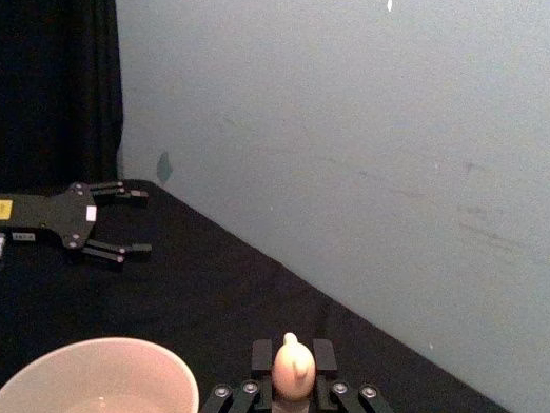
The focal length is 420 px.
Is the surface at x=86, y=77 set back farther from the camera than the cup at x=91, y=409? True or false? True
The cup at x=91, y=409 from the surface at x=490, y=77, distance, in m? Roughly 0.441 metres
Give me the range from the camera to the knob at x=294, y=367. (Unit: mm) Roughly 143 millimetres
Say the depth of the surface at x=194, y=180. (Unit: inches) Roughly 31.3 inches
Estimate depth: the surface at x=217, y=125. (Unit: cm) Roughly 71.0 centimetres
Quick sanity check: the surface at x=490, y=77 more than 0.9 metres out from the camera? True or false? False
